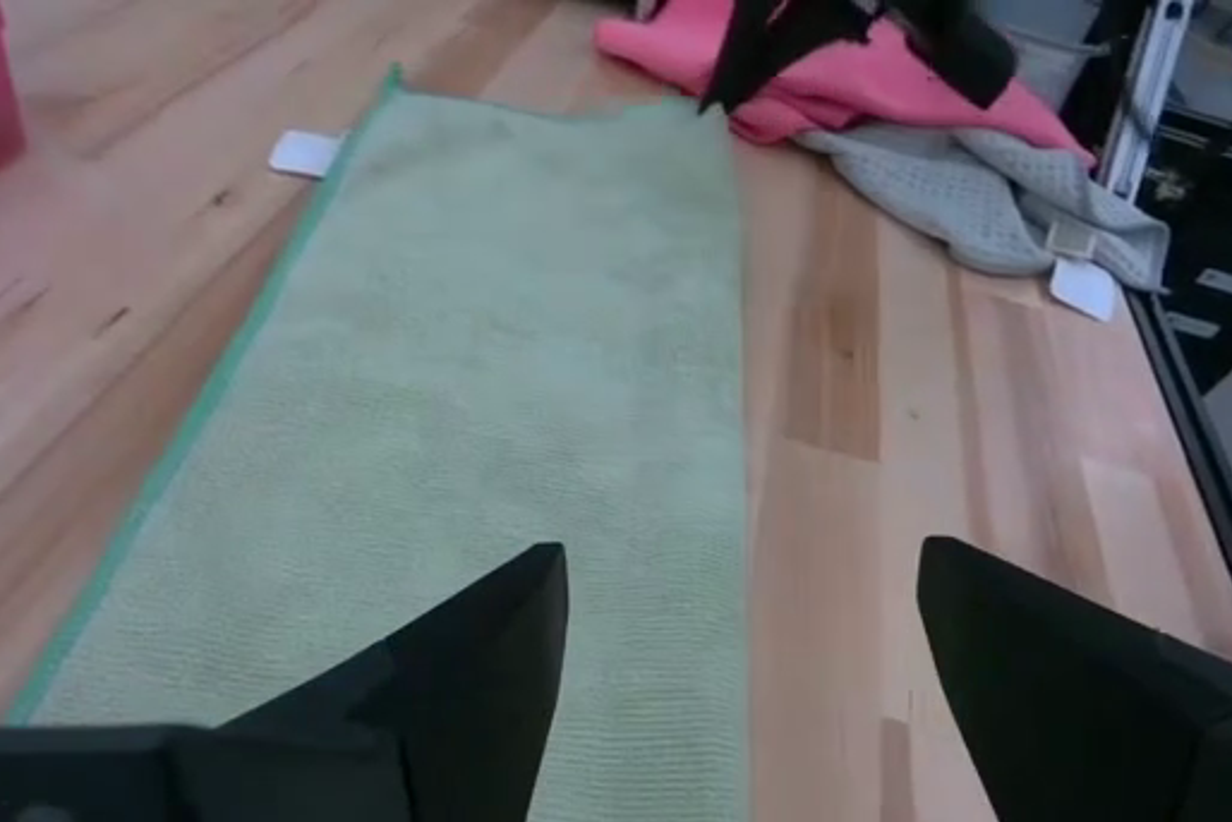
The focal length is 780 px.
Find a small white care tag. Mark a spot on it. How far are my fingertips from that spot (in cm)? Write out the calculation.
Where the fingertips would meet: at (740, 574), depth ≈ 11.0 cm
Small white care tag: at (1084, 286), depth ≈ 41.2 cm
Ahead = object depth − fingertip depth = 41.2 − 11.0 = 30.2 cm
Right of the fingertips ≈ 21.2 cm
Down from the fingertips ≈ -10.1 cm
Straight-line distance = √(ahead² + right² + down²) = √(30.2² + 21.2² + (-10.1)²) = 38.3 cm
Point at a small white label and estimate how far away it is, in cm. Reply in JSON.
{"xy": [1218, 279], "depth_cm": 59.5}
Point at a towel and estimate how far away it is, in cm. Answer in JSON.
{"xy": [856, 82], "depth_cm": 43.5}
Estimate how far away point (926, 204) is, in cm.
41.4
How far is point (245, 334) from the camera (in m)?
0.270
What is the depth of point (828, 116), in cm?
43.9
